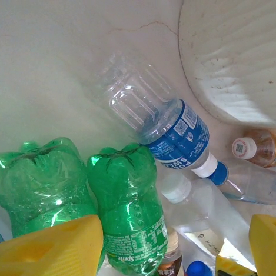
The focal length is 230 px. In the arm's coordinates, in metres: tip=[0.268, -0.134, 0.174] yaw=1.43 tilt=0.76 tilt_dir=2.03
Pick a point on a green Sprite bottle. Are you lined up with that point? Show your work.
Green Sprite bottle: at (131, 206)
Where the gripper would land, going straight down: (87, 180)
Gap right in the image ≈ 0.033 m
Gap up in the image ≈ -0.026 m
Image right, in the arm's axes = (cos(yaw), sin(yaw)) = (cos(1.43), sin(1.43)) = (0.140, 0.990)
Image up, in the arm's axes = (-sin(yaw), cos(yaw)) = (-0.990, 0.140)
Move = gap right · image right + gap up · image up = 0.033 · (0.140, 0.990) + (-0.026) · (-0.990, 0.140) = (0.030, 0.029) m
Target = tip + move = (0.268, -0.134) + (0.030, 0.029) = (0.298, -0.105) m
Length of the move = √(0.030² + 0.029²) = 0.042 m
Lined up (within 0.02 m)? 0.042 ≥ 0.02, so no
